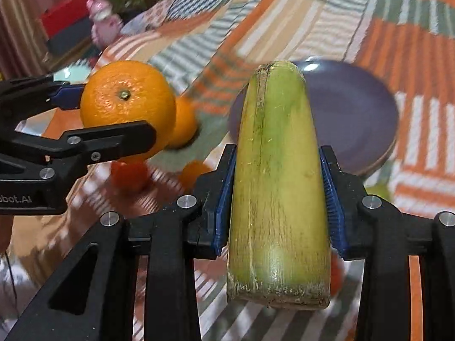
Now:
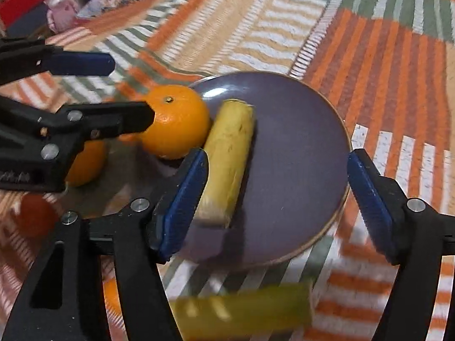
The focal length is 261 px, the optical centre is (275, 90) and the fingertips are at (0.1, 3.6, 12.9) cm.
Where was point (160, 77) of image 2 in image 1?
[238, 67]
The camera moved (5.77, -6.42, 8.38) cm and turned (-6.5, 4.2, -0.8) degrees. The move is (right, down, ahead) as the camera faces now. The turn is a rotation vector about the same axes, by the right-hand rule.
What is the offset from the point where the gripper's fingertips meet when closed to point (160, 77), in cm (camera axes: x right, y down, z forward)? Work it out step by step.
Same point in image 1: (238, 67)
Lens distortion: too large to triangulate
Depth: about 30.1 cm
Right of the camera: about -14.4 cm
Down from the camera: about -1.7 cm
From the fingertips = (right, down, depth) - fingertips = (-14.4, -1.7, 30.1) - (0.1, 3.6, 12.9) = (-14.5, -5.3, 17.2) cm
Between the fingers? no
